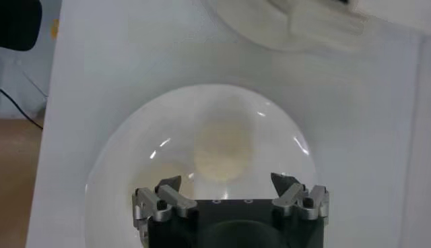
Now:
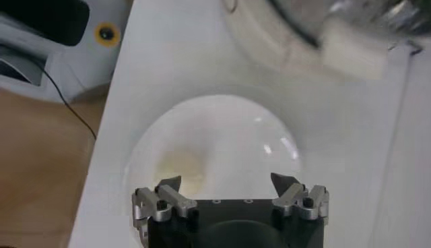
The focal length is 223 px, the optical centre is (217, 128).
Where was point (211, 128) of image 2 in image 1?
[197, 130]
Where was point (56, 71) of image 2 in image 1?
[11, 82]
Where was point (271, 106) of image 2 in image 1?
[270, 94]
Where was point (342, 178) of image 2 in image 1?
[363, 172]
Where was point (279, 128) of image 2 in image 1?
[285, 120]
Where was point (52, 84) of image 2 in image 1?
[8, 100]
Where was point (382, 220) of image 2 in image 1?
[413, 213]
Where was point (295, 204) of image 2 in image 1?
on the gripper
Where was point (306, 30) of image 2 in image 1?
out of view
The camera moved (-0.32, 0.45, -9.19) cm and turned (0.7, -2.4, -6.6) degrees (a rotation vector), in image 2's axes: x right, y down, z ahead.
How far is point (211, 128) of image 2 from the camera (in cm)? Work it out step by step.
In image 1: (197, 130)
Lens distortion: small
Corrected for the turn = (197, 130) rotated by (-0.7, 2.4, 6.6) degrees = (206, 131)
Parallax in x = 206 - 211 = -5 px, too small to triangulate
Estimated depth: about 38.5 cm
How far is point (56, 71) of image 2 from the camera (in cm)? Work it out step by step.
In image 1: (11, 82)
Lens distortion: small
Corrected for the turn = (11, 82) rotated by (-0.7, 2.4, 6.6) degrees = (34, 65)
Parallax in x = 34 - 56 = -22 px
Pixels from centre = 34 - 217 = -183 px
Depth = (focal length * move right - pixels from centre * move ahead) / parallax = (223 * (-0.32) - (-183) * (-9.19)) / (-22) = (-71.36 - 1681.77) / (-22) = -1753.13 / (-22) = 79.7 cm
